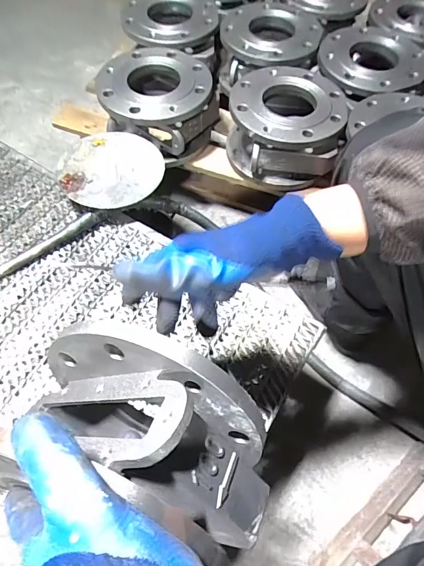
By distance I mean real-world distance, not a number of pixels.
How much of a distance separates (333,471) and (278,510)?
0.361ft

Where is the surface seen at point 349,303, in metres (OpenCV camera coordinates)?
(0.198, 0.029, 0.552)

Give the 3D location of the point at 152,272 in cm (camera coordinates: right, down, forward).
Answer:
(-4.3, -0.8, 27.2)

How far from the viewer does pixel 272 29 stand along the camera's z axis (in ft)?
2.82

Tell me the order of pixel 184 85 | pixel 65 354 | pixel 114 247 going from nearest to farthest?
pixel 65 354, pixel 114 247, pixel 184 85

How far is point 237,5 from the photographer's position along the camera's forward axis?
0.87 m

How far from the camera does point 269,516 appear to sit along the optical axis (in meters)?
0.59

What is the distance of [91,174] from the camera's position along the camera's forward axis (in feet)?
1.99

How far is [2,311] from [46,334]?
75mm

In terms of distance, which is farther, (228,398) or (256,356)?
(256,356)

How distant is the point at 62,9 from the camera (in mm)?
1042

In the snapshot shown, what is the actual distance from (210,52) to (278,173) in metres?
0.31

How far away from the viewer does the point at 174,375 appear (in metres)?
0.29

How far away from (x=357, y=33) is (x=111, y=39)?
2.144 ft

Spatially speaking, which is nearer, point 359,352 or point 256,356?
point 256,356

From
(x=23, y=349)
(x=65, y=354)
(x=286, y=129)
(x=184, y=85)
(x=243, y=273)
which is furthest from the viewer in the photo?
(x=184, y=85)

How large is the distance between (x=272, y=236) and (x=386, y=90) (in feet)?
2.04

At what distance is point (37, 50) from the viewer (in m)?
1.10

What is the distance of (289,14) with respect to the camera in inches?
33.34

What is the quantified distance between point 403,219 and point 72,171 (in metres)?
0.51

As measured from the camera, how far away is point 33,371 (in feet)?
1.63

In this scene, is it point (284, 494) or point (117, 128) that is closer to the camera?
point (284, 494)

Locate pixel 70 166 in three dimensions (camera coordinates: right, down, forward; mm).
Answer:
(-224, -185, 605)
